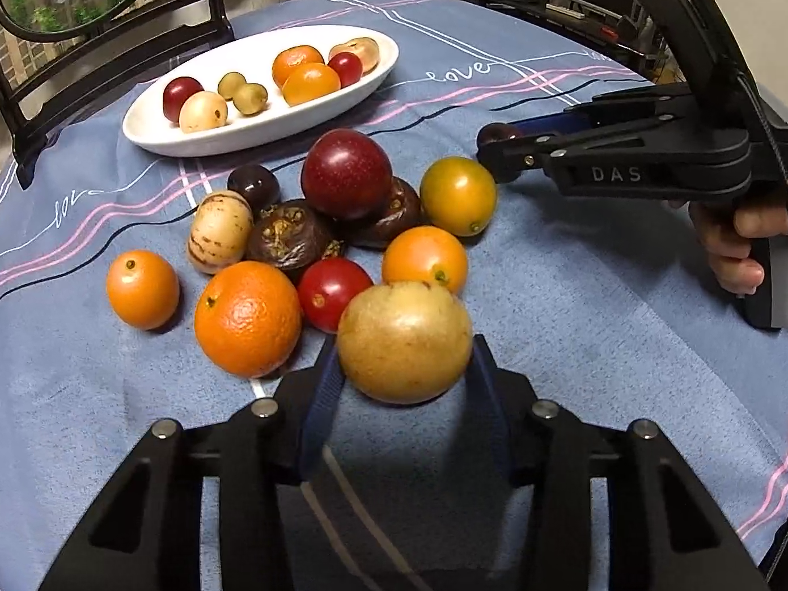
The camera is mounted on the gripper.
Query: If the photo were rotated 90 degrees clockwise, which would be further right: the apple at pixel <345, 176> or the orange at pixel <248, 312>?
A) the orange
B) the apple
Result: B)
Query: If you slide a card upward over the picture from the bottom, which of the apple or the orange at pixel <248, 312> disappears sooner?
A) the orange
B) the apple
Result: A)
